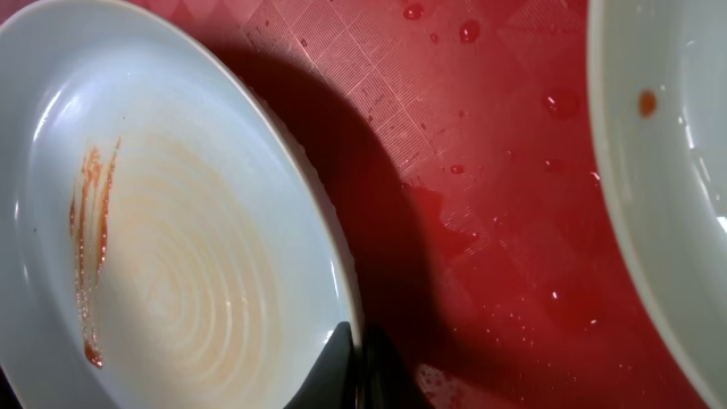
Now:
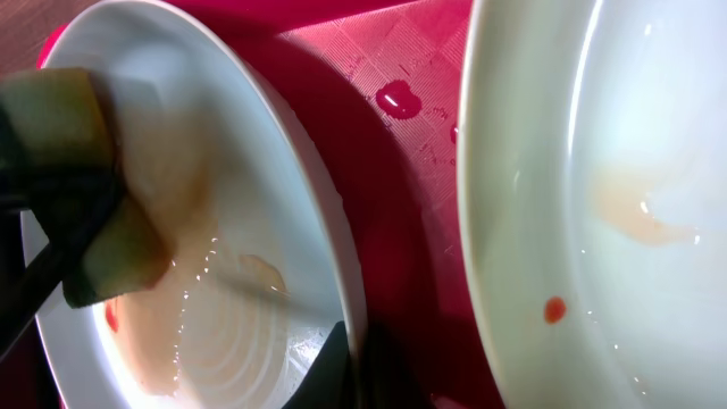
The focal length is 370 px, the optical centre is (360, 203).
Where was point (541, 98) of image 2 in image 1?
out of view
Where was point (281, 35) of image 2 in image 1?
out of view
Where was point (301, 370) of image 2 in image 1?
[306, 239]
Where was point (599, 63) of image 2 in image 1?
out of view
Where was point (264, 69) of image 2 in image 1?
out of view
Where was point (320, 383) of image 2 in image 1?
on the gripper
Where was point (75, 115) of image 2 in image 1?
out of view
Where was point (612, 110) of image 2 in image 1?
out of view
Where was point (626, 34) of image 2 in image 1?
out of view
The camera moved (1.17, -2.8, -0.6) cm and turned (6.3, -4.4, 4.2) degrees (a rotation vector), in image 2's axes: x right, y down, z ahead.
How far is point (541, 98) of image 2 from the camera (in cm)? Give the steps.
Same point in image 1: out of view, so can't triangulate
Estimated depth ≈ 6.8 cm
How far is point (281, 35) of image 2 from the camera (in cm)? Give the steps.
Same point in image 1: out of view, so can't triangulate
Estimated depth ≈ 10.7 cm
